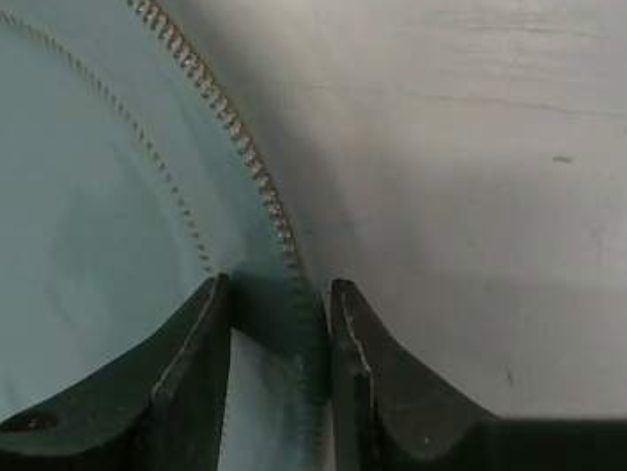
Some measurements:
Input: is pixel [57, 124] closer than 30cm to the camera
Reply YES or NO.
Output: YES
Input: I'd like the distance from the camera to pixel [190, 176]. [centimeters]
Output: 14.8cm
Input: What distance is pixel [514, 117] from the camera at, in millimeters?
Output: 129mm
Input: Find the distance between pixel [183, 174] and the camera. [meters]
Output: 0.148m
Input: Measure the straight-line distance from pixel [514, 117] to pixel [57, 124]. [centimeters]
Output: 10.7cm
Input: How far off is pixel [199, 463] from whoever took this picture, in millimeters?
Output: 106mm
